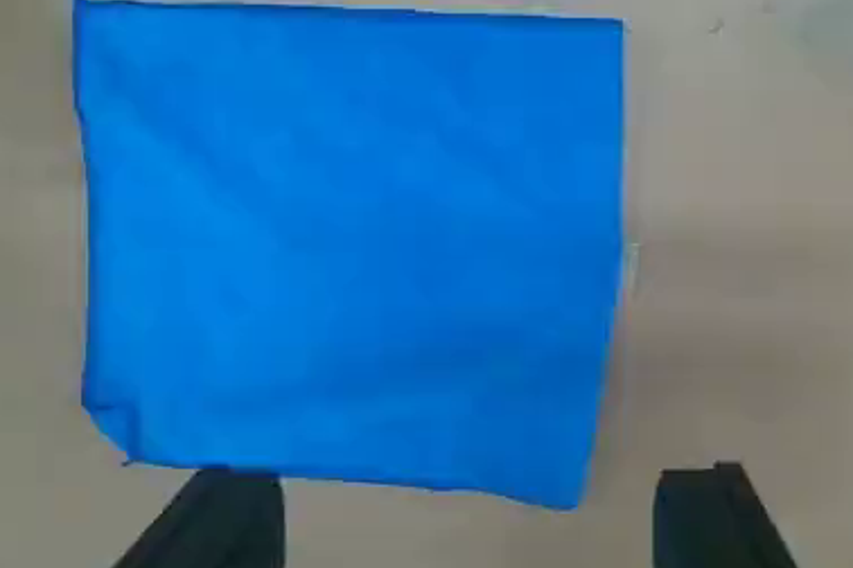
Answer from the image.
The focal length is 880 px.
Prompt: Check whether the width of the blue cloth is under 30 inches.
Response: Yes.

